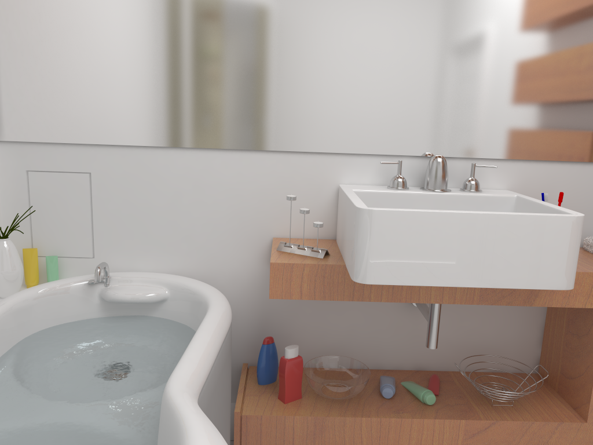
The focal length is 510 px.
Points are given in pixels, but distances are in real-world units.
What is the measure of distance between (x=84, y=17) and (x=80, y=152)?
48 centimetres

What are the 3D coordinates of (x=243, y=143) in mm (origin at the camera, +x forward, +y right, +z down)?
(1912, -197, -292)

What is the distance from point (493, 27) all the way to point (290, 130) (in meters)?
0.82

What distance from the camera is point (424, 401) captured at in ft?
6.05

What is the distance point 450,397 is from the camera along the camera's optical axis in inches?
75.2

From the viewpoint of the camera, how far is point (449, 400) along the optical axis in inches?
74.2

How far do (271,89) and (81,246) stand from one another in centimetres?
95

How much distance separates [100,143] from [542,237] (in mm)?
1527

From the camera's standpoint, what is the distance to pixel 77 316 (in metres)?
1.83

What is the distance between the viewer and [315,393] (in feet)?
6.23

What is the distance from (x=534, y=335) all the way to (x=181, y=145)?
1.60 meters

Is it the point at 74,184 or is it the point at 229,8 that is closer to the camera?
the point at 229,8

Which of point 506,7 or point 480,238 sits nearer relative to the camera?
point 480,238

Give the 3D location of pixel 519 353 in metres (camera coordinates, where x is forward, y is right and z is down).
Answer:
(2.11, 0.92, 0.54)

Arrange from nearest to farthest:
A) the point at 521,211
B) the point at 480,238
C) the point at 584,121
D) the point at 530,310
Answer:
the point at 480,238, the point at 521,211, the point at 584,121, the point at 530,310

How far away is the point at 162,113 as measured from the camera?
1.89 m

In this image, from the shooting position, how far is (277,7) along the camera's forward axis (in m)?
1.82

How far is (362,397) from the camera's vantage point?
6.18 ft

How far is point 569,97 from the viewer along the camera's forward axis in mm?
1900

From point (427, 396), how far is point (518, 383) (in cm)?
45

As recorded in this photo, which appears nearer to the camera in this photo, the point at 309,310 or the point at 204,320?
the point at 204,320

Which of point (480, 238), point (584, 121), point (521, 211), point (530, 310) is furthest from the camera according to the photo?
point (530, 310)

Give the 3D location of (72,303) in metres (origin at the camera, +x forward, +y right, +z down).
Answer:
(1.82, -0.79, 0.29)
